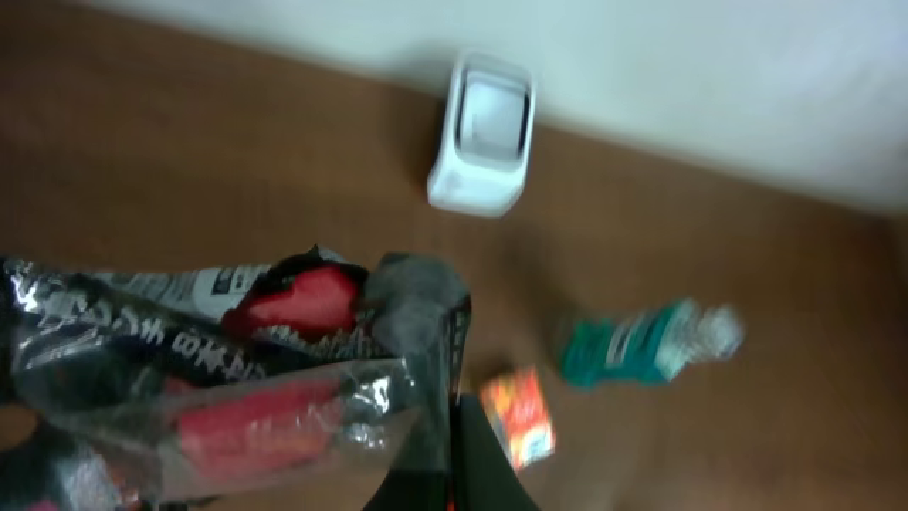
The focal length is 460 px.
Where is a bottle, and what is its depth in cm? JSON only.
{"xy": [641, 348], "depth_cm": 38.5}
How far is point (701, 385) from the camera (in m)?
0.54
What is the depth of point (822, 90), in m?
0.53
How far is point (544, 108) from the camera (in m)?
0.57
